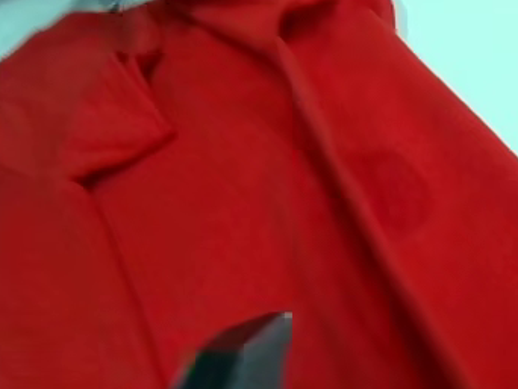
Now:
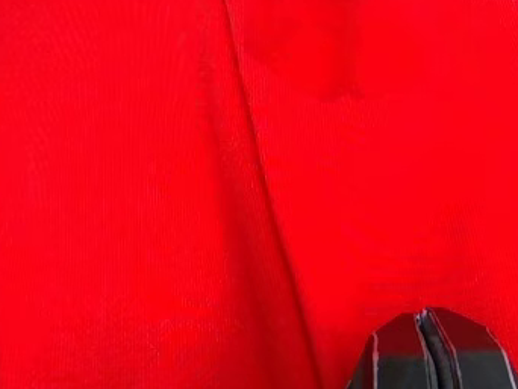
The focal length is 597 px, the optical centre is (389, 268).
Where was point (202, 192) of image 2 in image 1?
[299, 313]
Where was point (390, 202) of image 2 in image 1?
[418, 305]
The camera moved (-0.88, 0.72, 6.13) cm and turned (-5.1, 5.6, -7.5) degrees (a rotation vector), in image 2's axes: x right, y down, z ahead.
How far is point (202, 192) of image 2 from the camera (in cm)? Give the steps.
Match in image 1: (299, 313)
Lens distortion: small
Corrected for the turn = (299, 313) rotated by (5.1, -5.6, 7.5) degrees = (237, 244)
Parallax in y = 244 - 192 = 52 px
Pixels from centre = 244 - 268 = -24 px
Depth = (focal length × move down - pixels from centre × move ahead) / parallax = (597 × 0.72 - (-24) × 6.13) / 52 = (429.84 - (-147.12)) / 52 = 576.96 / 52 = 11.1 cm
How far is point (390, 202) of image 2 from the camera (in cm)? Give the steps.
Match in image 1: (418, 305)
Lens distortion: small
Corrected for the turn = (418, 305) rotated by (5.1, -5.6, 7.5) degrees = (358, 252)
Parallax in y = 252 - 202 = 50 px
Pixels from centre = 252 - 268 = -16 px
Depth = (focal length × move down - pixels from centre × move ahead) / parallax = (597 × 0.72 - (-16) × 6.13) / 50 = (429.84 - (-98.08)) / 50 = 527.92 / 50 = 10.6 cm
